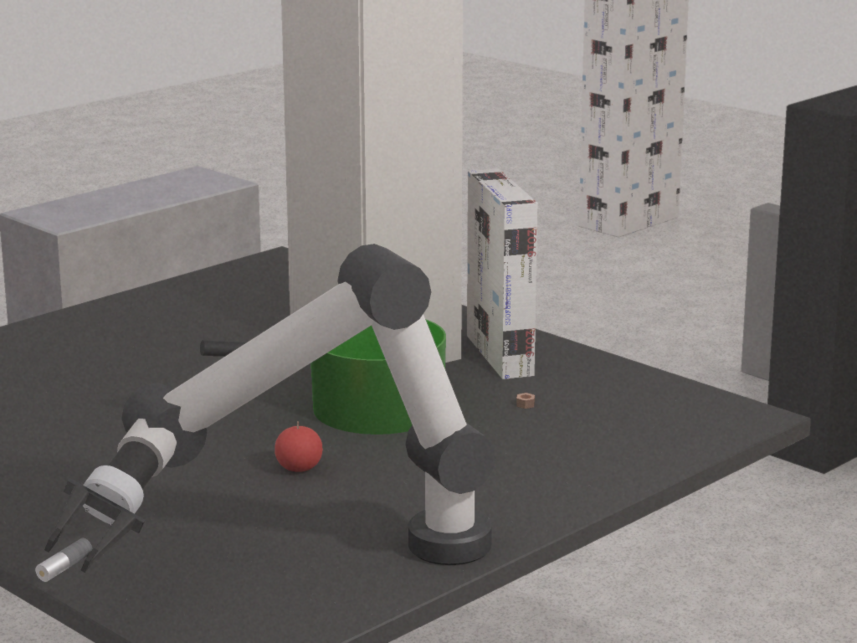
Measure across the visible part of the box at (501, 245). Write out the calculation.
True size ≈ 32.2 cm
Edge pixels: (500, 376), (502, 172)
Size in pixels = √((502 - 500)² + (376 - 172)²) = 204 px
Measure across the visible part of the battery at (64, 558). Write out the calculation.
True size ≈ 7.2 cm
Edge pixels: (37, 576), (89, 543)
Size in pixels = √((89 - 37)² + (576 - 543)²) = 62 px
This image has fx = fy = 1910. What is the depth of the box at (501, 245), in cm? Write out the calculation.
Depth = focal length · true size / size in pixels = 1910 · 32.2 / 204 = 301.5 cm
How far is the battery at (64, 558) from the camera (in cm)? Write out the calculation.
Depth = focal length · true size / size in pixels = 1910 · 7.2 / 62 = 221.8 cm
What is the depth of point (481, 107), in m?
7.836
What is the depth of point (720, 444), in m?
2.701
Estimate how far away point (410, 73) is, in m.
2.811
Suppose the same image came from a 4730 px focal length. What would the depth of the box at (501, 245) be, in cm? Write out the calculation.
Depth = focal length · true size / size in pixels = 4730 · 32.2 / 204 = 746.6 cm
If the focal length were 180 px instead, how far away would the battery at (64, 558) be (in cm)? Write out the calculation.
Depth = focal length · true size / size in pixels = 180 · 7.2 / 62 = 20.9 cm
